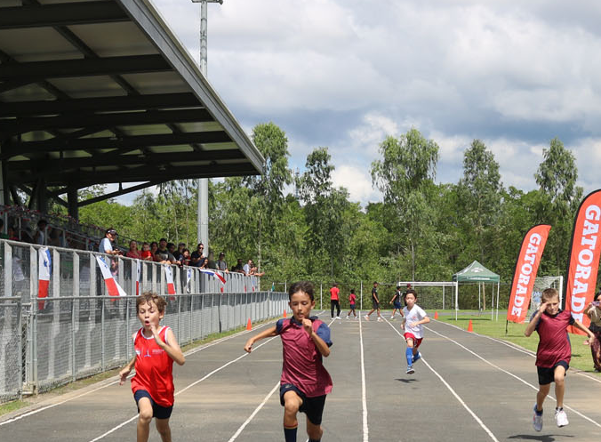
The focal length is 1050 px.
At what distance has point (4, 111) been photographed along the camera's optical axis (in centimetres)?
3195

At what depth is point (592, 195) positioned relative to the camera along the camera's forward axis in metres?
25.2

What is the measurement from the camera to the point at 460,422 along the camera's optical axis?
14.2 metres

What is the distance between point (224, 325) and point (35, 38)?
17802mm

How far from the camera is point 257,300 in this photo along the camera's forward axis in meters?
53.3

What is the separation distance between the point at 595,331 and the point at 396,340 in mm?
14060

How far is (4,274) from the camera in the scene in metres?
17.3

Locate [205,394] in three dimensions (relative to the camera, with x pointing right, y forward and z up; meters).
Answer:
(-1.65, 18.16, -3.02)

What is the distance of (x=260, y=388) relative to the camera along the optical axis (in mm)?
19116

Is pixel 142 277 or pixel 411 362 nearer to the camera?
pixel 411 362

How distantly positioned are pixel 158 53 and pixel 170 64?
0.48 m

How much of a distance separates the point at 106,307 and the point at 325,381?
13.9 metres

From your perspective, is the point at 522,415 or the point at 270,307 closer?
the point at 522,415

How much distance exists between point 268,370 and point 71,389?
550 cm

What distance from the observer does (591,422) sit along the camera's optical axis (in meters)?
14.4

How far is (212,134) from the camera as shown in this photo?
38.6 m

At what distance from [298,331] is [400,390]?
9893 millimetres

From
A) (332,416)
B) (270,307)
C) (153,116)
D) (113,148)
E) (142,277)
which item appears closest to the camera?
(332,416)

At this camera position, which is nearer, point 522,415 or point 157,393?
point 157,393

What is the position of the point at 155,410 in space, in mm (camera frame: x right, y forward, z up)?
(-1296, 9287, -1688)

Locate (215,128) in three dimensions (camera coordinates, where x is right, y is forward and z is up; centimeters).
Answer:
(-303, 3805, 328)

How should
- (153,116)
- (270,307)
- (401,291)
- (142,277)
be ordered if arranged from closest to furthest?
1. (142,277)
2. (153,116)
3. (270,307)
4. (401,291)

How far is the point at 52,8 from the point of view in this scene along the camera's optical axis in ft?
74.0
